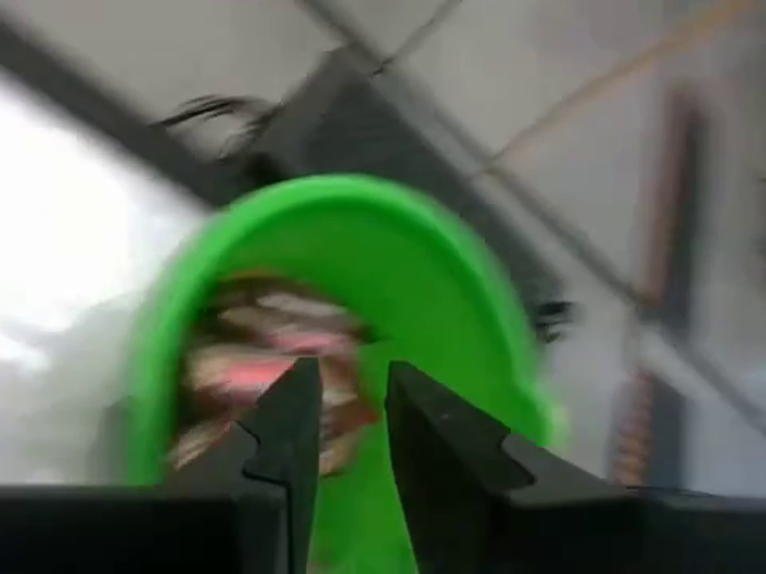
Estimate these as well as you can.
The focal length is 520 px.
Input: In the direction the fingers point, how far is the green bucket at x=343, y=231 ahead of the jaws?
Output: Around 109 millimeters
